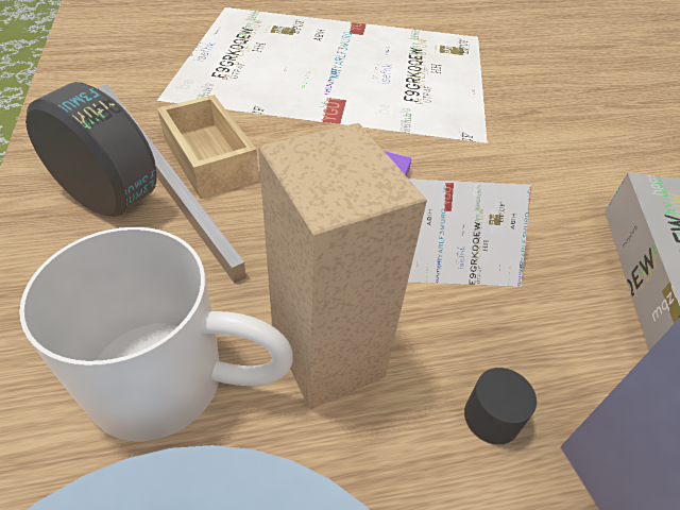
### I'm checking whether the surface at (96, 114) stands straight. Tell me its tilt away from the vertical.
About 62 deg.

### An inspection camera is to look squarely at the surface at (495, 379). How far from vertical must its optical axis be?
About 0 deg.

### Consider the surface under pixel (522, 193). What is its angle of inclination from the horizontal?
About 51 deg.

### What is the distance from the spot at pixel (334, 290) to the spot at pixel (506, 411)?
About 11 centimetres.

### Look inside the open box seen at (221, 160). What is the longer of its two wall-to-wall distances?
About 7 centimetres.

